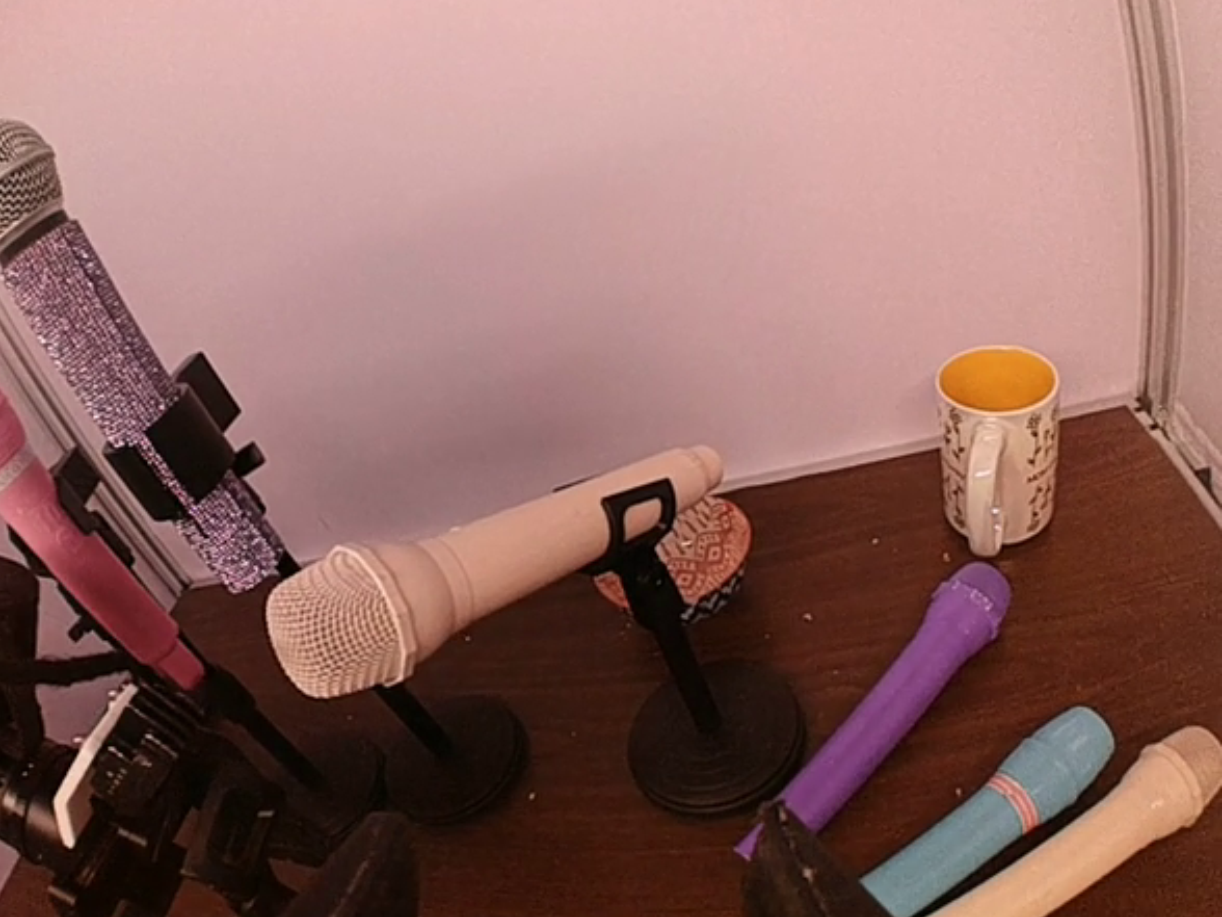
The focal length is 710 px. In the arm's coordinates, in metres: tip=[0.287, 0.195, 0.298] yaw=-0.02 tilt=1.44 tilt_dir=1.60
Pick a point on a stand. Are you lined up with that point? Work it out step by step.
Stand: at (715, 743)
Spot straight below the gripper: below the picture
Error right in the picture ≈ -0.013 m
Error up in the picture ≈ 0.202 m
Picture right, in the arm's axes = (cos(yaw), sin(yaw)) = (cos(-0.02), sin(-0.02)) = (1.000, -0.020)
Picture up, in the arm's axes = (-sin(yaw), cos(yaw)) = (0.020, 1.000)
Move = error right · picture right + error up · picture up = -0.013 · (1.000, -0.020) + 0.202 · (0.020, 1.000) = (-0.009, 0.202) m
Goal = tip + move = (0.287, 0.195) + (-0.009, 0.202) = (0.278, 0.397) m
Length of the move = √((-0.009)² + 0.202²) = 0.202 m
Lined up (within 0.02 m)? 0.202 ≥ 0.02, so no
